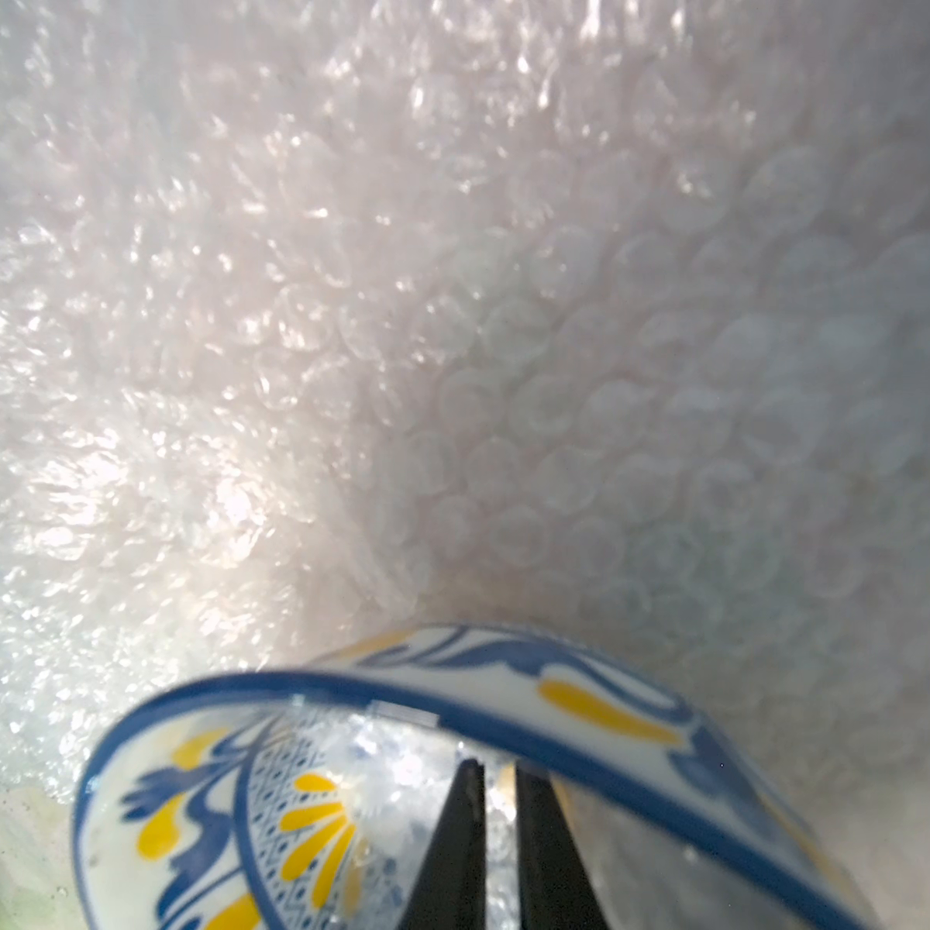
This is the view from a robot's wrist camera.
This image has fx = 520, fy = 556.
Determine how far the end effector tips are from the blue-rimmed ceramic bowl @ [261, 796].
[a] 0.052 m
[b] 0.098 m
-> a
